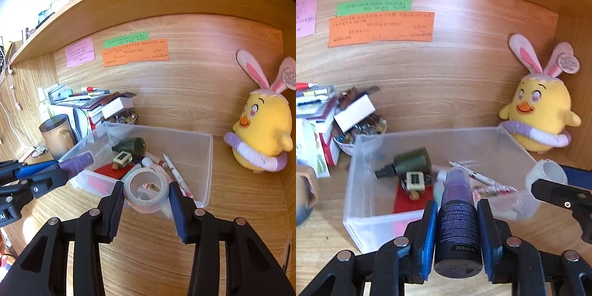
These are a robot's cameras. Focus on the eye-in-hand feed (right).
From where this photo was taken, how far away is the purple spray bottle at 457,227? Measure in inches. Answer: 3.7 in.
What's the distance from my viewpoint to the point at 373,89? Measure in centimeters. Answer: 35.7 cm.
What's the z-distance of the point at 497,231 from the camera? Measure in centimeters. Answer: 8.3 cm.
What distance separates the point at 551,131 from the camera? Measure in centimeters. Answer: 34.5 cm.
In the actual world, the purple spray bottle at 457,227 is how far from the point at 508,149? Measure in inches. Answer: 10.3 in.
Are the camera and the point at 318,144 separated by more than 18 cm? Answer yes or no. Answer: Yes.
